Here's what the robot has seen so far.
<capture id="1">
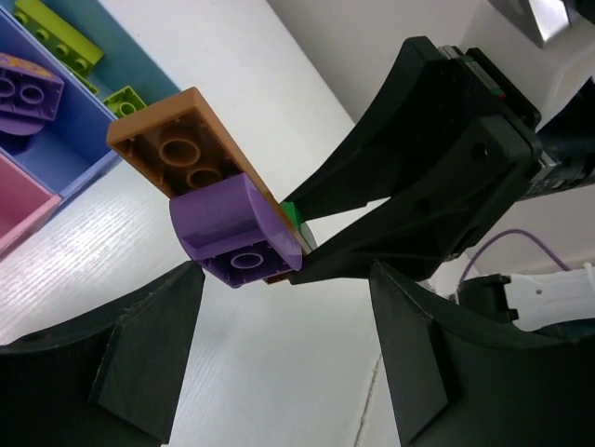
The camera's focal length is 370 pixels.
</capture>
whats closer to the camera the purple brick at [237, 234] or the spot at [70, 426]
the spot at [70, 426]
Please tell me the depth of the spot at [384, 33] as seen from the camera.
approx. 615mm
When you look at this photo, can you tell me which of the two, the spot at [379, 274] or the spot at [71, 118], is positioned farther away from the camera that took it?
the spot at [71, 118]
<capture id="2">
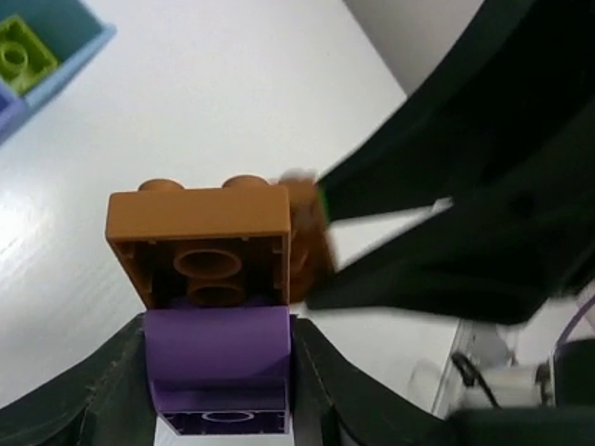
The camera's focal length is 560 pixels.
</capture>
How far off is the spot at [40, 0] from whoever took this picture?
approx. 297mm
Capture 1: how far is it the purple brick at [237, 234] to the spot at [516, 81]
approx. 126mm
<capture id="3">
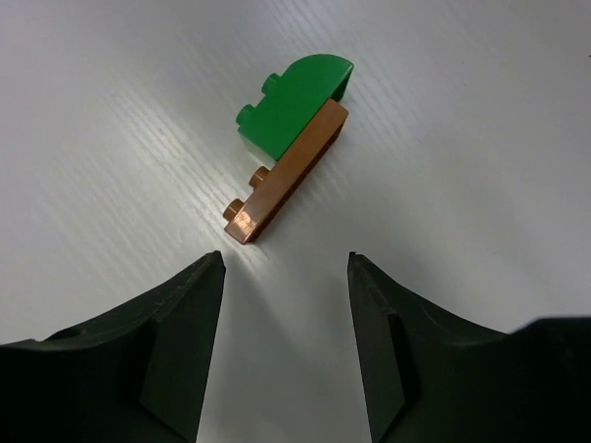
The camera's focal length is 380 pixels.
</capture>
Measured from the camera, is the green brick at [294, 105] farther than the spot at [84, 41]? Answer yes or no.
no
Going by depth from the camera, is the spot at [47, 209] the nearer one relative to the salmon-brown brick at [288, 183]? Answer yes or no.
no
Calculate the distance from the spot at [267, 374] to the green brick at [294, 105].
approx. 113mm
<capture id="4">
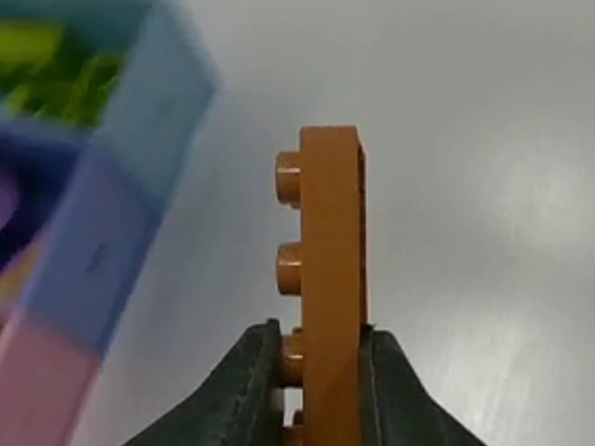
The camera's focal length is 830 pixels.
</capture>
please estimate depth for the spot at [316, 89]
approx. 411mm
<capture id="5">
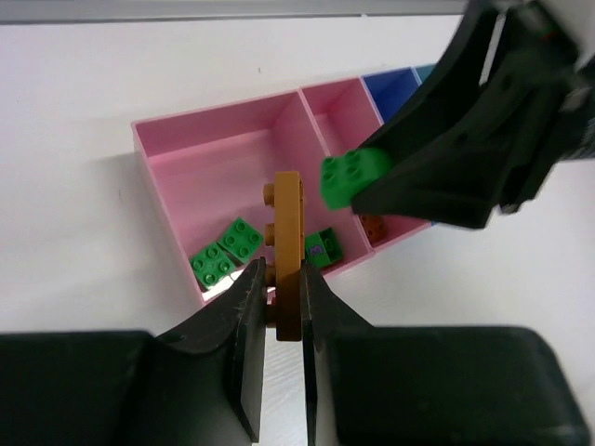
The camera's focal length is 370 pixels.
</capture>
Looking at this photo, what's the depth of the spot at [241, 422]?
approx. 77mm
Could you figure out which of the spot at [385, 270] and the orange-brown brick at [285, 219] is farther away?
the spot at [385, 270]
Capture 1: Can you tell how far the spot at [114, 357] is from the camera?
approx. 81mm
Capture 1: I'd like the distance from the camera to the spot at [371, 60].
approx. 649mm
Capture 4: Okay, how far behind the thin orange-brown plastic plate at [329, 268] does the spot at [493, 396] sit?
approx. 200mm
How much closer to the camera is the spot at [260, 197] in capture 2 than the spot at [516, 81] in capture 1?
47mm
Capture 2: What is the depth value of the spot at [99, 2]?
approx. 387mm
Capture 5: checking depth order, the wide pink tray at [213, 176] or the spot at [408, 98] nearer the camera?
the wide pink tray at [213, 176]
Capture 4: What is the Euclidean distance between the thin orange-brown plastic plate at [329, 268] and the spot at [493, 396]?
approx. 224mm
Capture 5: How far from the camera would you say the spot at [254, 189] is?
approx. 364mm
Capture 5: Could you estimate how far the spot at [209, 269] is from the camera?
approx. 311mm
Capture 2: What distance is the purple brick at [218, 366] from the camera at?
approx. 119mm
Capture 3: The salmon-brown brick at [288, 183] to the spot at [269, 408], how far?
approx. 99mm
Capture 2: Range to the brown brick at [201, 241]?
approx. 100mm
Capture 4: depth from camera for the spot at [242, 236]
approx. 388mm
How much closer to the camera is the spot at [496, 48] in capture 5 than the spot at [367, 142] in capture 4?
204mm
